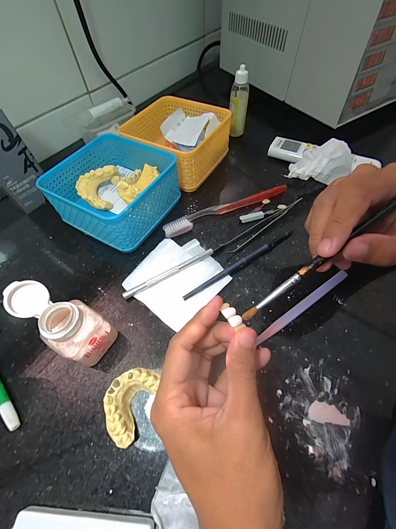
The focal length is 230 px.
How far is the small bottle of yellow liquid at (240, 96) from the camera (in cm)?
41.9
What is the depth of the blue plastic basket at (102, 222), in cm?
30.1
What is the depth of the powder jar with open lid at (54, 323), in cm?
20.0
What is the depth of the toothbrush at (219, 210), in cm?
31.4
